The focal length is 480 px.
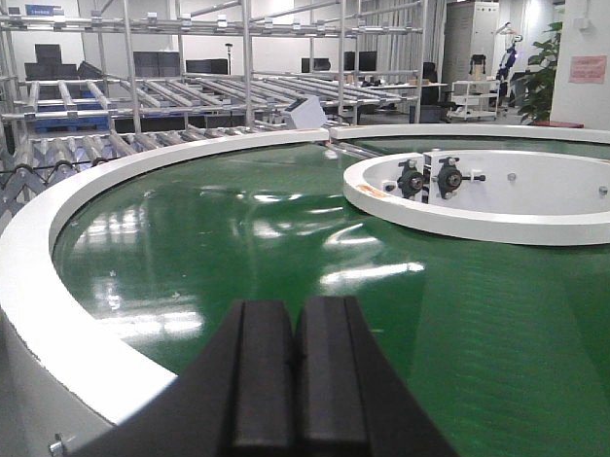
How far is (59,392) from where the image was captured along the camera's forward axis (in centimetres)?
35.8

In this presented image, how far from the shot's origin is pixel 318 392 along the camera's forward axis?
0.087 metres

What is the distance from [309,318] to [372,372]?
0.76 inches

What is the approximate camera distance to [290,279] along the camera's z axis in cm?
58.7

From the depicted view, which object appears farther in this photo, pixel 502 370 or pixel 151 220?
pixel 151 220

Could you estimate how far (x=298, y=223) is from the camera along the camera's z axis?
2.589ft

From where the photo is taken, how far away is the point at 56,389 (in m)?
0.360

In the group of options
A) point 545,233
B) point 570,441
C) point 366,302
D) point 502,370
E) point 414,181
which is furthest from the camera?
point 414,181

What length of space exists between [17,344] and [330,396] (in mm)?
414

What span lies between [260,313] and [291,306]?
1.380ft

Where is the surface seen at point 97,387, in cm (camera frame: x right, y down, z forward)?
(-14.7, 11.2, 34.5)

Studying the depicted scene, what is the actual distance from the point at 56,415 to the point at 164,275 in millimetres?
244

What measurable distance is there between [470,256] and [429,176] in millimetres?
550

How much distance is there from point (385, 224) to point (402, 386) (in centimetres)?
70.4

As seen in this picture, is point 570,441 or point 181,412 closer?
point 181,412

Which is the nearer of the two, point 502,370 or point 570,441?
point 570,441

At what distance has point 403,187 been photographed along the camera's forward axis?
1134mm

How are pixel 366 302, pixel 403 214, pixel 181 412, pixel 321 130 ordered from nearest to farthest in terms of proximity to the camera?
pixel 181 412
pixel 366 302
pixel 403 214
pixel 321 130

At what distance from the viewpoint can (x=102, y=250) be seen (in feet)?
2.202

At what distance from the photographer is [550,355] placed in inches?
17.52

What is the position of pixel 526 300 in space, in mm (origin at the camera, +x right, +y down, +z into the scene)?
(243, 79, 541)

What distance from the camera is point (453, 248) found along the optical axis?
68.3cm

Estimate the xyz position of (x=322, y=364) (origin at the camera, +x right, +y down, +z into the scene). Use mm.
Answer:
(3, 26, 94)
